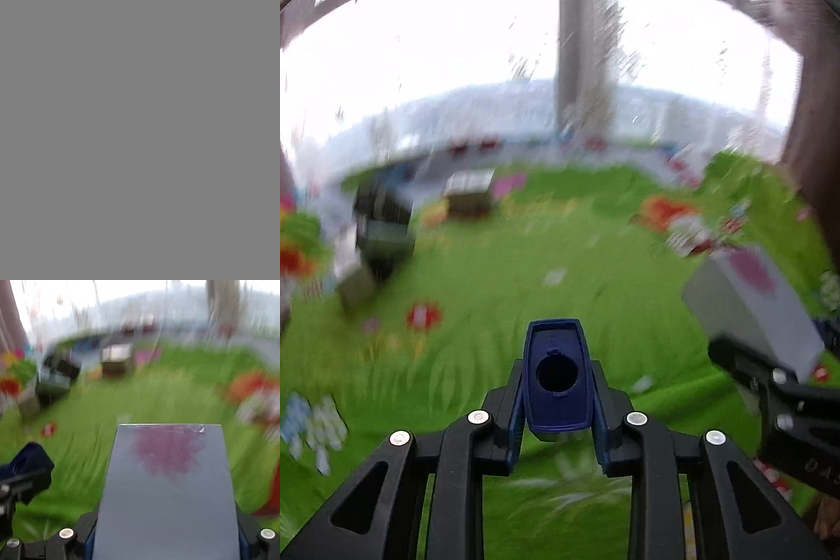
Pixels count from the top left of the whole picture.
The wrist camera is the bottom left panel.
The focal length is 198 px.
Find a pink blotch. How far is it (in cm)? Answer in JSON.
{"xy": [167, 449], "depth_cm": 10.6}
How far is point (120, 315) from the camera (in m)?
0.488
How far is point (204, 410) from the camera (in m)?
0.262
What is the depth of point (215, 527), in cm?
7.9
